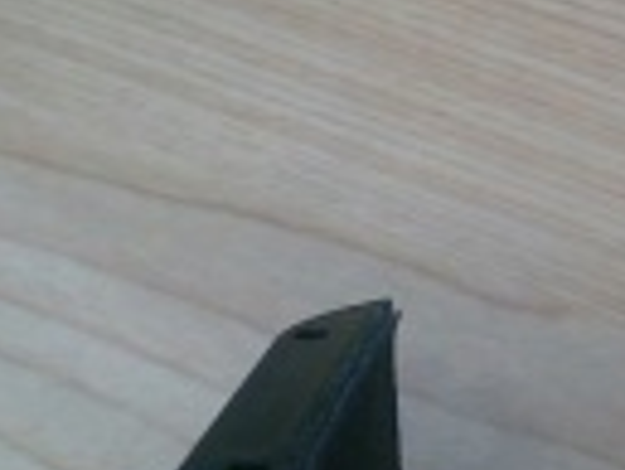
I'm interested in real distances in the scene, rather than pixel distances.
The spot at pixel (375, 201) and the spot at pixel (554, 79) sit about 3.2 centimeters from each other.
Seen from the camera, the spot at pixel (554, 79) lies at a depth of 14.4 centimeters.
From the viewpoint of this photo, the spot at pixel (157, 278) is 13.2 centimeters away.
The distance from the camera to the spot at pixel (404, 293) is 12.7 centimeters.
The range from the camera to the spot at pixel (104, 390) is 12.4 centimeters.
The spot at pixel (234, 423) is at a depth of 7.6 centimeters.
